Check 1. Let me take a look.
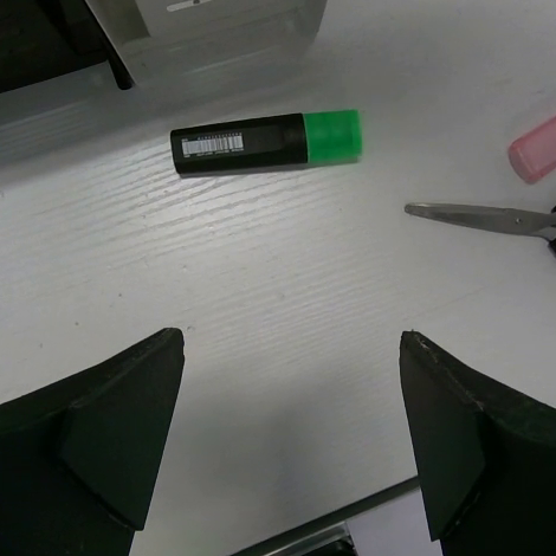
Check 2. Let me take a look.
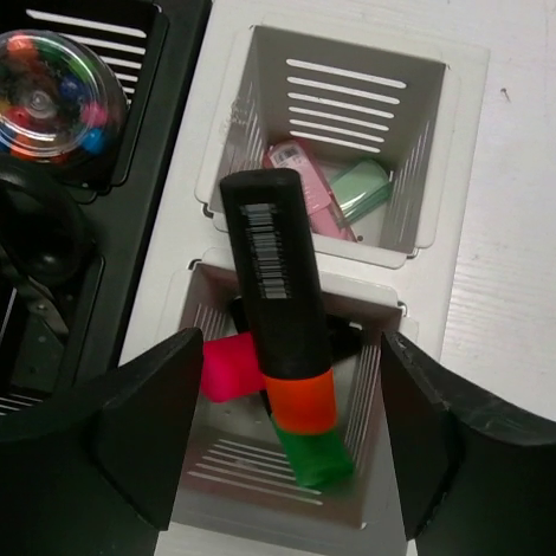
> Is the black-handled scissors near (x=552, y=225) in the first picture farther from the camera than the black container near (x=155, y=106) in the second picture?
Yes.
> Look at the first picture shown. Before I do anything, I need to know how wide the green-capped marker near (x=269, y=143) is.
About 26 millimeters.
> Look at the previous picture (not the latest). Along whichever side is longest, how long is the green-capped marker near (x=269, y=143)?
About 104 millimeters.
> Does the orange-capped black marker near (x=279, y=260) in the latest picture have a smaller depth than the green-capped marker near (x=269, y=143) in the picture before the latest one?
Yes.
